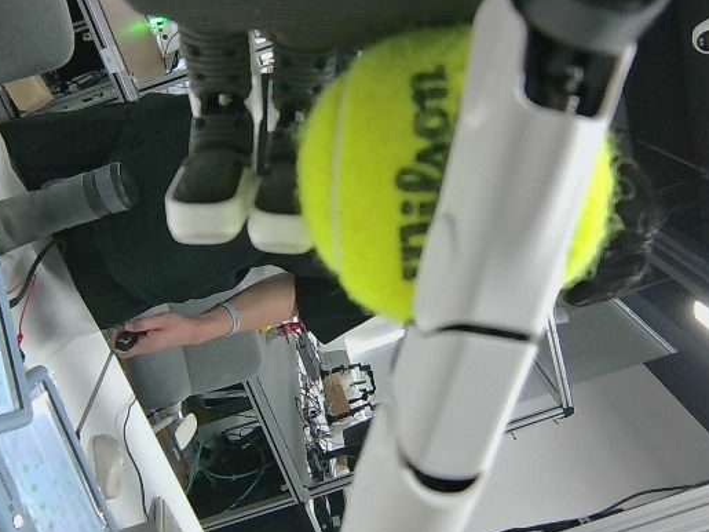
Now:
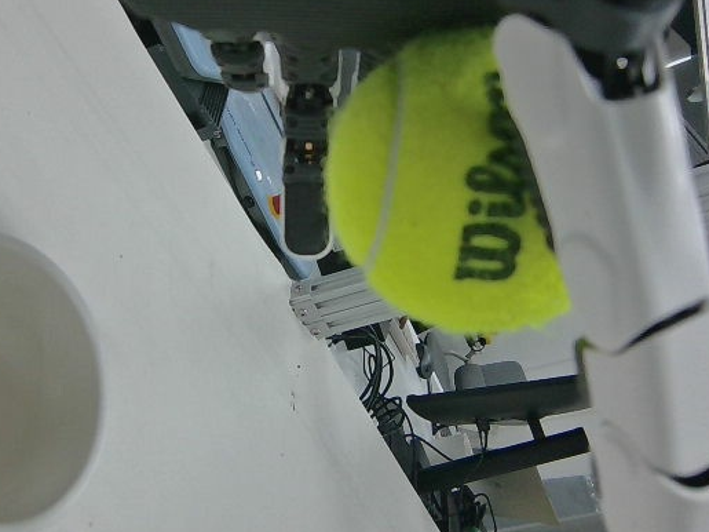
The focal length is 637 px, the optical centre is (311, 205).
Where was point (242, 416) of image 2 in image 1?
out of view
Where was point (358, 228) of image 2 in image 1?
moved
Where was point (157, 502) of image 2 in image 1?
out of view
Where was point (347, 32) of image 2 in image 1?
on the gripper
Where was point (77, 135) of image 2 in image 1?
out of view
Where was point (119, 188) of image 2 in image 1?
out of view
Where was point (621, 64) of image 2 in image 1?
on the gripper
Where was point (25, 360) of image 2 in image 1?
out of view
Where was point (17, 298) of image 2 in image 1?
out of view
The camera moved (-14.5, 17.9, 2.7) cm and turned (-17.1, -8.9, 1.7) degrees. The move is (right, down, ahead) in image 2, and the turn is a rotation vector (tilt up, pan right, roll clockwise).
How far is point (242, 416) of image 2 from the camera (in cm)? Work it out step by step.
In image 1: out of view, so can't triangulate
Depth ≈ 53.0 cm
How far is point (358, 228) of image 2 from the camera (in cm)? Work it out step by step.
In image 1: it moved, so can't triangulate
Depth ≈ 10.6 cm
